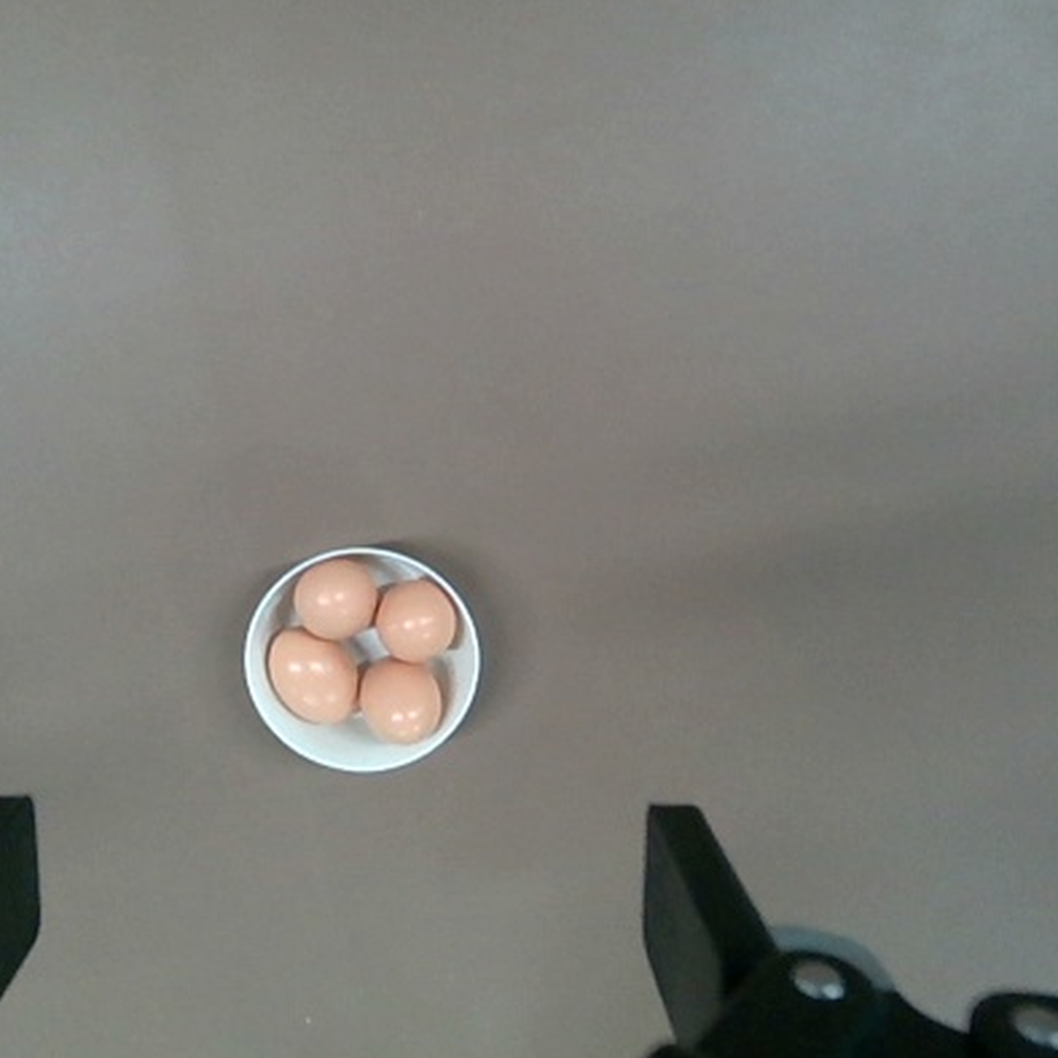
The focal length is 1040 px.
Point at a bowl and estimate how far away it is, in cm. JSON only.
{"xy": [342, 745], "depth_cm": 54.9}
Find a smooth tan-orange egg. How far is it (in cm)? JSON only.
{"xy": [401, 696], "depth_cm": 52.6}
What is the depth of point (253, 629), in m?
0.53
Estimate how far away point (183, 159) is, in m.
0.54
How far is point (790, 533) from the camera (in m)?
0.56
